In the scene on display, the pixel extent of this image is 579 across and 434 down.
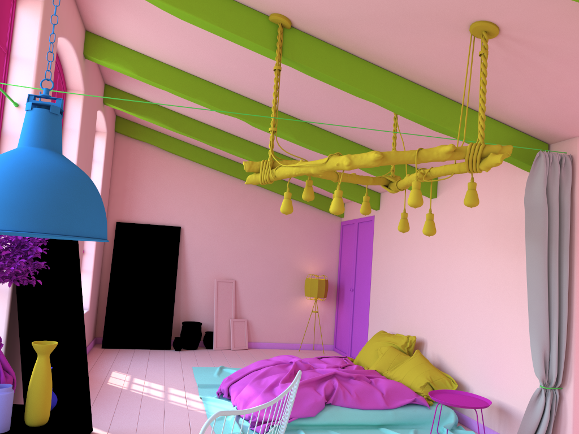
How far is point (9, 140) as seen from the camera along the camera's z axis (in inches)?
151

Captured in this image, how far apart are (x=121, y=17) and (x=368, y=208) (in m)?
3.13

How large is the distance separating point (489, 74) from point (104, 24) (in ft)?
12.9

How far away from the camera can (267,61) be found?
4.94 metres

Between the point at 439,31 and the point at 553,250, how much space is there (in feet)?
6.98

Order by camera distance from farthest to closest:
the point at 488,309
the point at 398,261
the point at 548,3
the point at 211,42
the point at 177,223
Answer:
1. the point at 177,223
2. the point at 398,261
3. the point at 488,309
4. the point at 211,42
5. the point at 548,3

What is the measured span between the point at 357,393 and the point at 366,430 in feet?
1.23

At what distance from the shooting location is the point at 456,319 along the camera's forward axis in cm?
592

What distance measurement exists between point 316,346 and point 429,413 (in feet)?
15.0

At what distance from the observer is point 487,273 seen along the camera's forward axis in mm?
5435

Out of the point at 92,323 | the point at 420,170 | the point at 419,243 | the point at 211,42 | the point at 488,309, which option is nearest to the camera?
the point at 420,170

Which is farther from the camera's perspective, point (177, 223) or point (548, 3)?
point (177, 223)

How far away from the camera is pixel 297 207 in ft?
32.7

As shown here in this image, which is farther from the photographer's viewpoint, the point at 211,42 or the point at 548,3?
the point at 211,42

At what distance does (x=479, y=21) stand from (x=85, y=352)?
13.8 ft

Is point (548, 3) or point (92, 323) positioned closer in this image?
point (548, 3)

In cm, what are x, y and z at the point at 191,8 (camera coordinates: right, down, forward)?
(-77, -169, 395)

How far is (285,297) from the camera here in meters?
9.80

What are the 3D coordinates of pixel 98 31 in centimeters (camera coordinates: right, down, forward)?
(-213, -213, 559)

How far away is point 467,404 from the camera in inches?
190

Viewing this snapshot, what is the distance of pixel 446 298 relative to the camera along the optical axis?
20.2 feet

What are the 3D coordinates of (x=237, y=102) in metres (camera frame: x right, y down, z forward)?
(-0.63, -1.45, 6.03)

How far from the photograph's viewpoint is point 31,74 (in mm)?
3903
